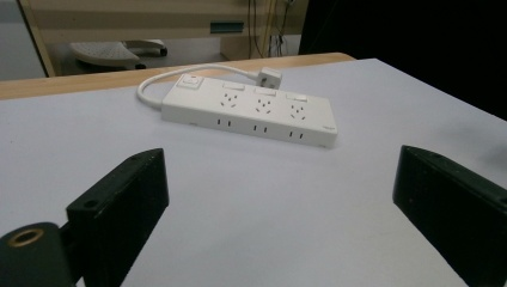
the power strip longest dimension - 21 centimetres
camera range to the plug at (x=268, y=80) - 39 centimetres
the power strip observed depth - 32 centimetres
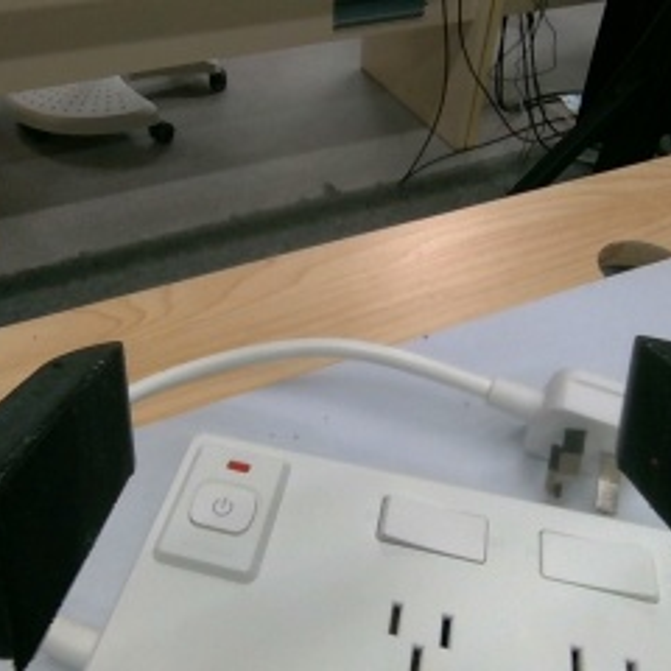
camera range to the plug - 19 centimetres
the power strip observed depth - 16 centimetres
